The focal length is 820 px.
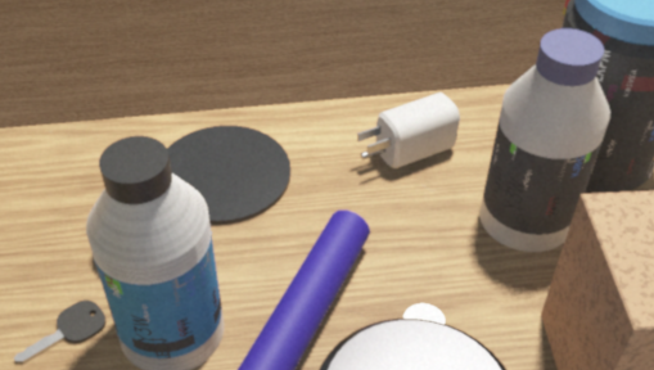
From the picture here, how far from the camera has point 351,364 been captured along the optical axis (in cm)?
29.8

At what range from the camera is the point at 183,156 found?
53.1cm

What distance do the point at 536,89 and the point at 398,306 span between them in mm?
136

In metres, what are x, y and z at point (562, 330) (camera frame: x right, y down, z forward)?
(0.117, 0.073, 0.415)

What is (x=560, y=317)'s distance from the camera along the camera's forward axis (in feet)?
1.365

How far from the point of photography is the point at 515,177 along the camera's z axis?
448mm

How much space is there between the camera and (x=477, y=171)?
20.78 inches

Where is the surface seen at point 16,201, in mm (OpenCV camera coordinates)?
(-195, 10, 506)

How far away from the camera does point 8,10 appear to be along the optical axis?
6.309 ft

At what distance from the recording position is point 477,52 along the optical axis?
1809 mm

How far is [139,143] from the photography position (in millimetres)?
357

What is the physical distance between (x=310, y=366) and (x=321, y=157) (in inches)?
6.27

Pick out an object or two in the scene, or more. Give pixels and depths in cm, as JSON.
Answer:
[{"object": "bottle", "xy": [546, 144], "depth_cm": 42.3}, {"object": "charger", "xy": [413, 131], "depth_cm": 50.8}, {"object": "coaster", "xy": [231, 170], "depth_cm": 52.2}]
